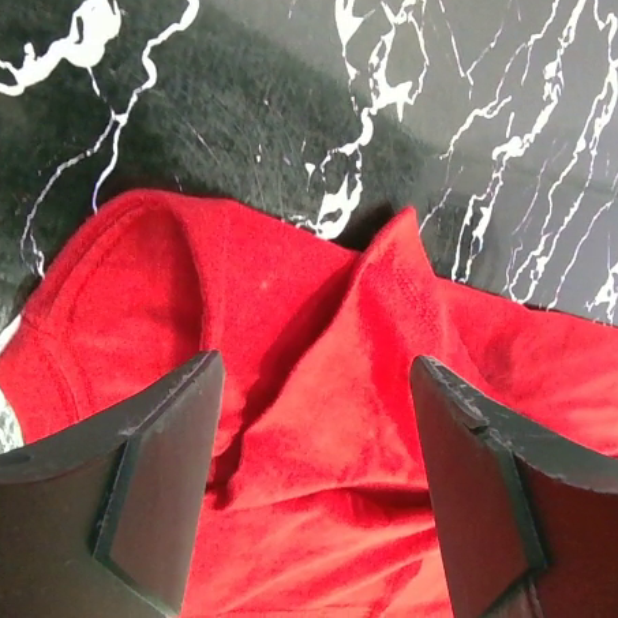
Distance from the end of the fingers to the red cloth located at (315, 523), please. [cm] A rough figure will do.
14 centimetres.
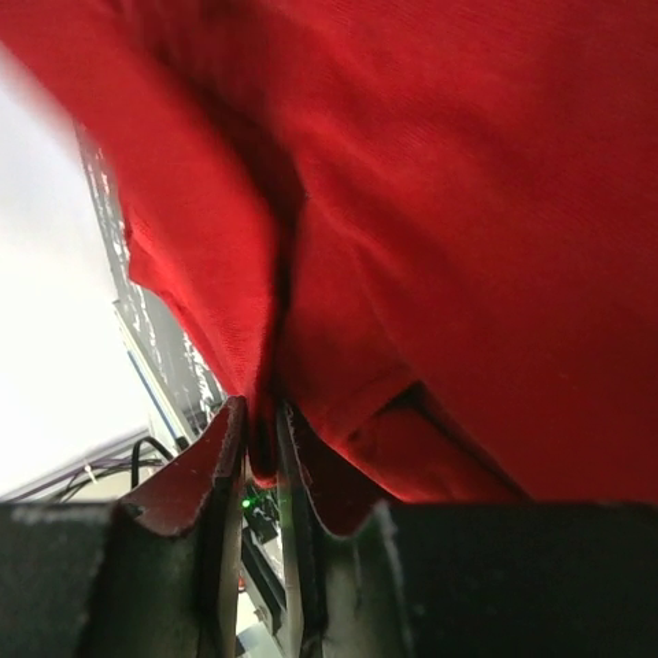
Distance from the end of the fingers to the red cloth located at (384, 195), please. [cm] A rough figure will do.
7 centimetres.
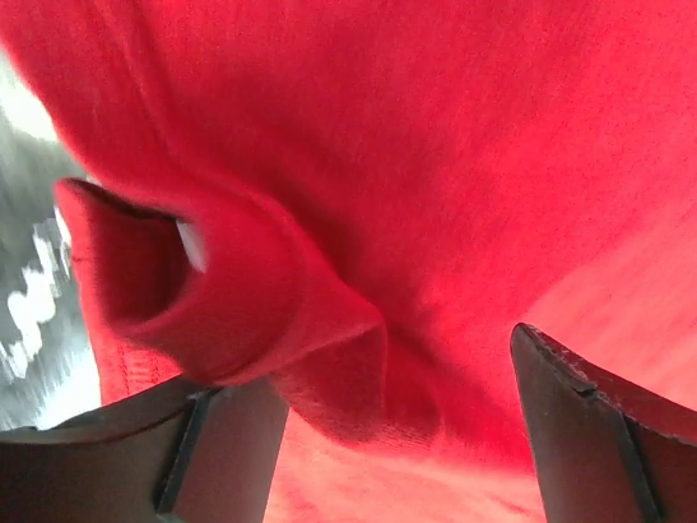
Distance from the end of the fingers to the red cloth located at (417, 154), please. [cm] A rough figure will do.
6 centimetres.
